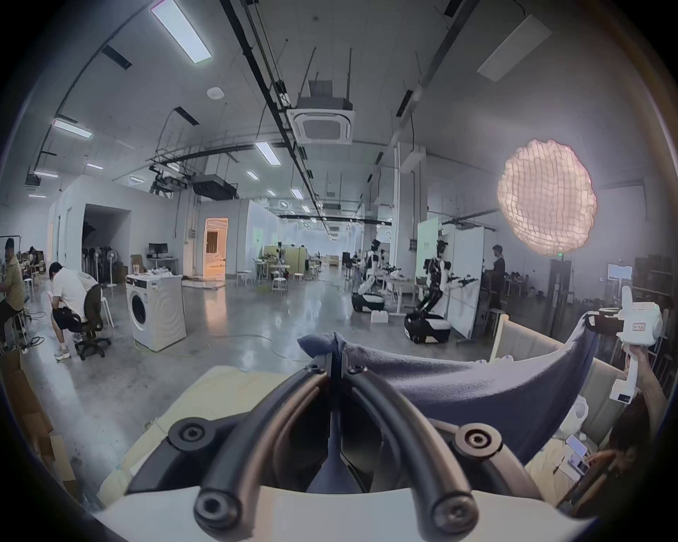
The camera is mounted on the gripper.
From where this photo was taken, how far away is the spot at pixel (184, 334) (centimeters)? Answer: Its depth is about 202.4 cm.
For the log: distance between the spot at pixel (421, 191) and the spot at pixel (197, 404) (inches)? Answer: ~280.6 in
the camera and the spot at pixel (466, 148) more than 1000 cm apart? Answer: No.
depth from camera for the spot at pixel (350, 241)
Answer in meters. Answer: Depth: 7.732 m.
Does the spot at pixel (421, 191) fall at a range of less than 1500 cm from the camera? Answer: Yes.
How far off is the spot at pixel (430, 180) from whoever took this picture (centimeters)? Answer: Estimated at 659.1 cm.
